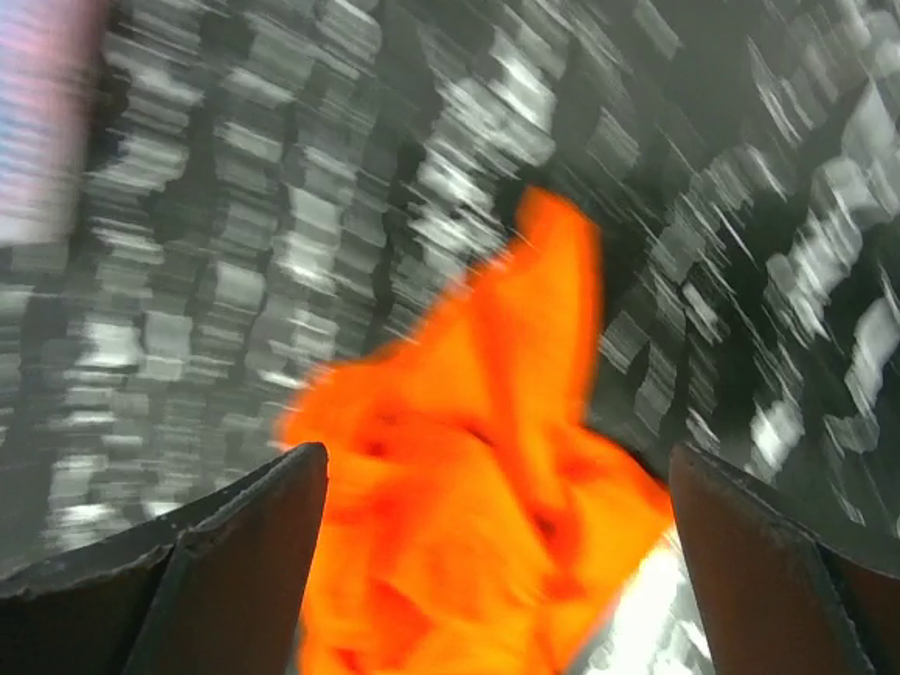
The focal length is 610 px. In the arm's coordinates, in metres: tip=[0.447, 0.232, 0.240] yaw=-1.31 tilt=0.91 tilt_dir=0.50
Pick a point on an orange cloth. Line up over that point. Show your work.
Orange cloth: at (488, 526)
Going straight down, the gripper lands at: (607, 412)
Gap right in the picture ~ -0.058 m
Gap up in the picture ~ -0.060 m
Picture right, in the arm's axes = (cos(yaw), sin(yaw)) = (cos(-1.31), sin(-1.31)) = (0.258, -0.966)
Picture up, in the arm's axes = (-sin(yaw), cos(yaw)) = (0.966, 0.258)
Move = gap right * picture right + gap up * picture up = -0.058 * (0.258, -0.966) + (-0.060) * (0.966, 0.258) = (-0.073, 0.041) m
Goal = tip + move = (0.447, 0.232) + (-0.073, 0.041) = (0.374, 0.273) m
Length of the move = sqrt((-0.073)**2 + 0.041**2) = 0.084 m
Lined up before the move (within 0.02 m)? 0.084 >= 0.02, so no
